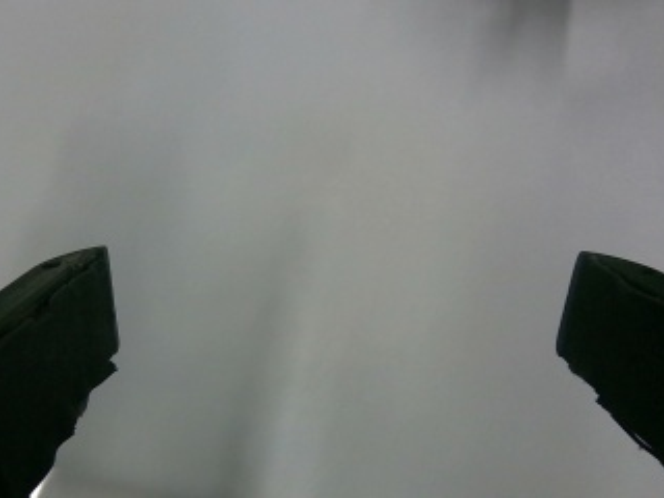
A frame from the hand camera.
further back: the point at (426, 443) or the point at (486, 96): The point at (486, 96).
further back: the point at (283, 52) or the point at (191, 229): The point at (283, 52).
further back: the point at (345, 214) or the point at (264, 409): The point at (345, 214).
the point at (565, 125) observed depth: 288 mm.
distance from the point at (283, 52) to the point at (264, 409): 202 mm.
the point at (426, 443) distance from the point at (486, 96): 203 mm.
